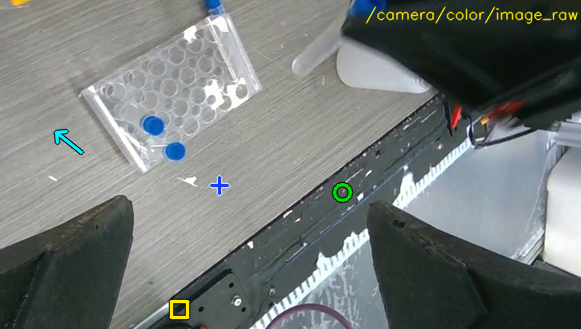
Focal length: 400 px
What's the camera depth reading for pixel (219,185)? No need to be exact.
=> 40 centimetres
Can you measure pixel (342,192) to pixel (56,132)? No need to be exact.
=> 34 centimetres
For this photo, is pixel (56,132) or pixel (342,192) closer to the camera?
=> Pixel (56,132)
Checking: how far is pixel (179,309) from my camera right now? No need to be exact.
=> 40 centimetres
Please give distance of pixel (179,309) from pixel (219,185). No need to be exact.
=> 13 centimetres
